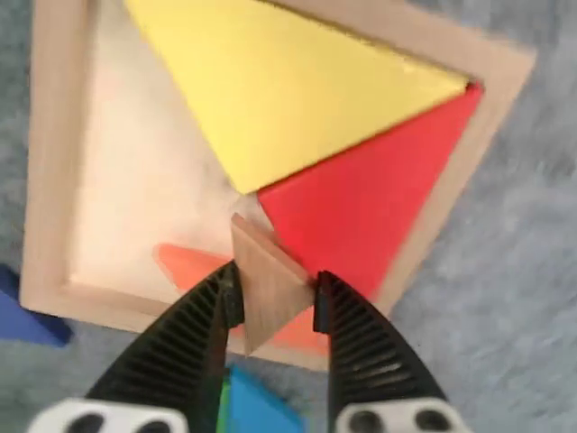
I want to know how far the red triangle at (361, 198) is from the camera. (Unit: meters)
0.130
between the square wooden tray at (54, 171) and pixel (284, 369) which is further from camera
pixel (284, 369)
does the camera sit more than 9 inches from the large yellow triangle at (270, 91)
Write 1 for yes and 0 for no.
0
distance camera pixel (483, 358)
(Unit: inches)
7.7
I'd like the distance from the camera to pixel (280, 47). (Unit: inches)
4.2
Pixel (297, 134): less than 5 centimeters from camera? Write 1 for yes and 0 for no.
0
